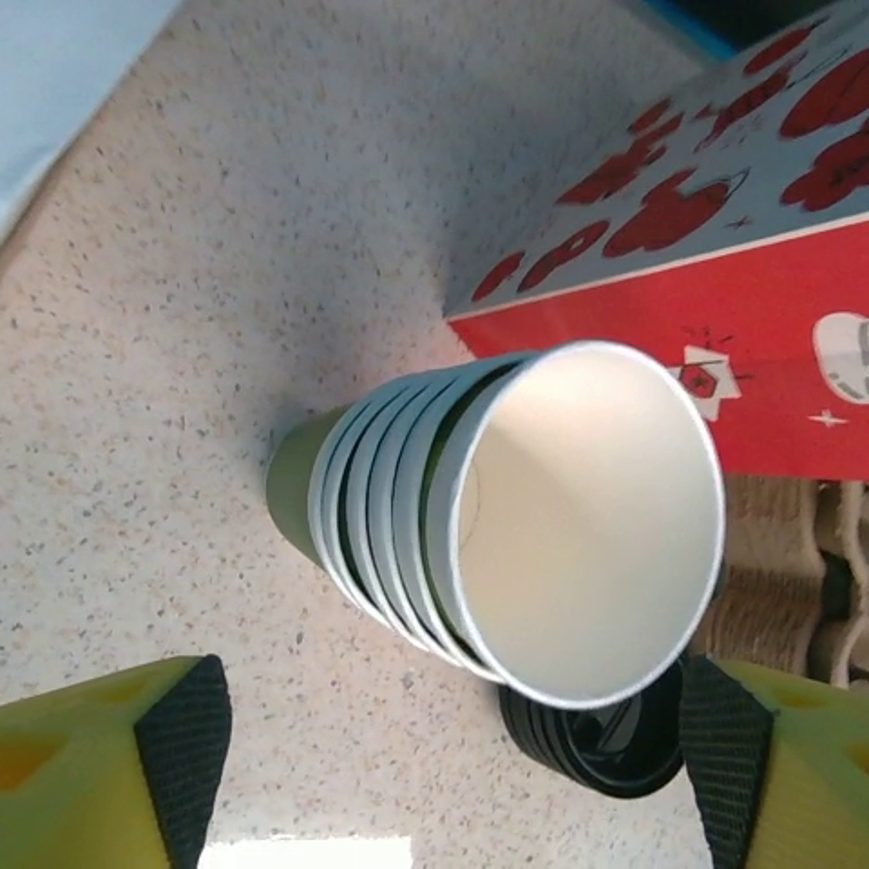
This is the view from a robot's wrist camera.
Query: Does dragging the lids near <600, 743> leftward take it away from the middle of the image?
Result: no
Query: Using clock directions with 12 straight ahead, is the brown board near <773, 576> nearer 9 o'clock or 3 o'clock for someone in front of the camera facing it?
Result: 9 o'clock
Query: Sweeping sideways from the photo's centre, which direction gets you to the edge without ever passing the lids near <600, 743>, left or right?
Result: left
